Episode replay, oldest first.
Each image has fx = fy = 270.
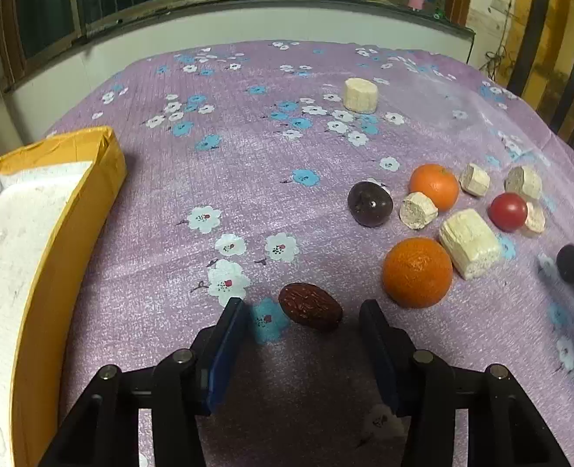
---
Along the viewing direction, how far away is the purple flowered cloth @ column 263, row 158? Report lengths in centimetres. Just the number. 19.6
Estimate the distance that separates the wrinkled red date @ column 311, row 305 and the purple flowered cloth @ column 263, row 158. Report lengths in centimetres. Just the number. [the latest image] 12.4
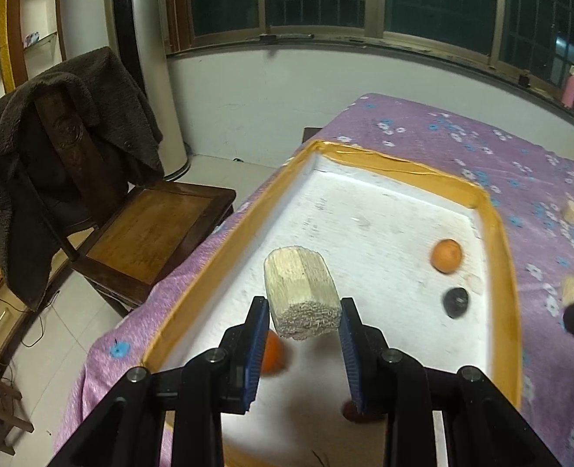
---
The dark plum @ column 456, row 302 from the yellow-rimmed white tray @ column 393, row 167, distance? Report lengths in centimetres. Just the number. 17.2
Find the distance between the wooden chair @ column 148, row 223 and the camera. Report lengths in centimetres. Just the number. 70.5
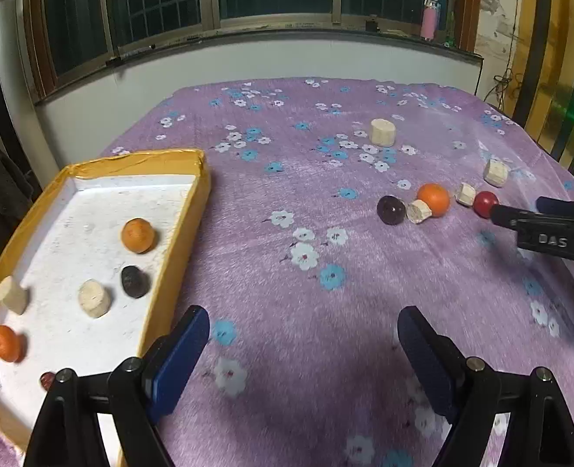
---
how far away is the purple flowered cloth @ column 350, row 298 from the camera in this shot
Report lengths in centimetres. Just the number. 18.4
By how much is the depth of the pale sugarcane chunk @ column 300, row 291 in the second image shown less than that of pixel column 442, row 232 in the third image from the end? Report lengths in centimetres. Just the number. 3.5
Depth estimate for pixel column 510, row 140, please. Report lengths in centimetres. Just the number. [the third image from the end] 22.9
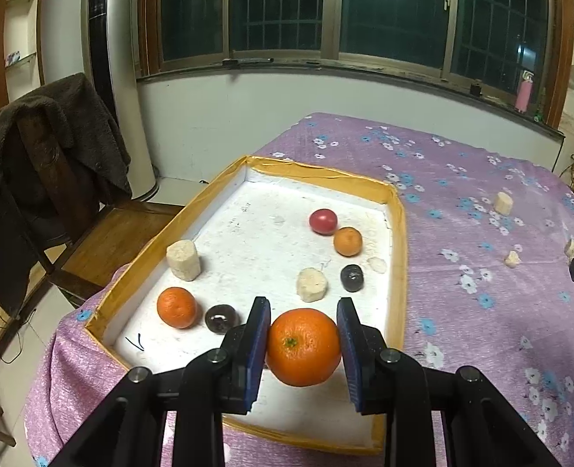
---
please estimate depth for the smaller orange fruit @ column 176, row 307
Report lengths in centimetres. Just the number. 19.2
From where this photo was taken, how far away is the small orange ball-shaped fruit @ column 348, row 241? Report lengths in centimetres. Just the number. 26.8
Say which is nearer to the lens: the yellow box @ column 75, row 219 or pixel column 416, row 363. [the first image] pixel column 416, row 363
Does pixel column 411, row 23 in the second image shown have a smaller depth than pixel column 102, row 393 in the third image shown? no
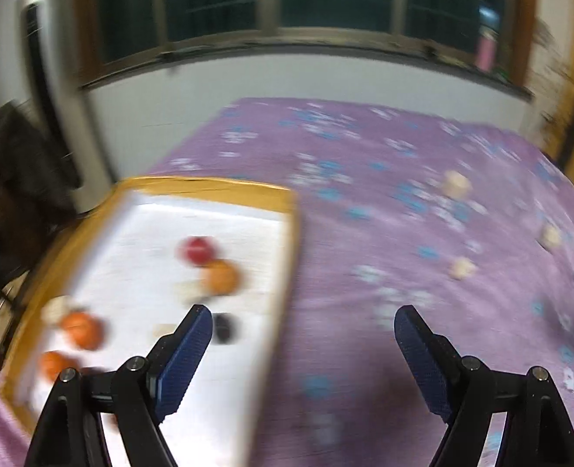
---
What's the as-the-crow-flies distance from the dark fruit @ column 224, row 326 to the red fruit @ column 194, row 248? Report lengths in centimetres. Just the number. 8.2
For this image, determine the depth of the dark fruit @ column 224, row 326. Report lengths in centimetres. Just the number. 19.1
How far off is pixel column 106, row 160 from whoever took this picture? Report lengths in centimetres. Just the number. 168.0
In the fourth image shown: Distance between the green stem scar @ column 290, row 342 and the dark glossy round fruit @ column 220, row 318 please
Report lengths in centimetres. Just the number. 11.7
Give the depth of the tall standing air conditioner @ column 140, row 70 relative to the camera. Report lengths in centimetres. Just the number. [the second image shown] 116.5
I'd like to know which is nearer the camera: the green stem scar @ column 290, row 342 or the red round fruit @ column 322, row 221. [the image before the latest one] green stem scar
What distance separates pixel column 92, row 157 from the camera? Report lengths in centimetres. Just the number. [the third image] 142.2
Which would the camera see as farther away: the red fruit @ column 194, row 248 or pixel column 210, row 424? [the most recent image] red fruit @ column 194, row 248
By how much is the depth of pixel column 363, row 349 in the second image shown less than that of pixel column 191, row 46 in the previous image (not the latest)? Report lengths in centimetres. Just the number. 131.2
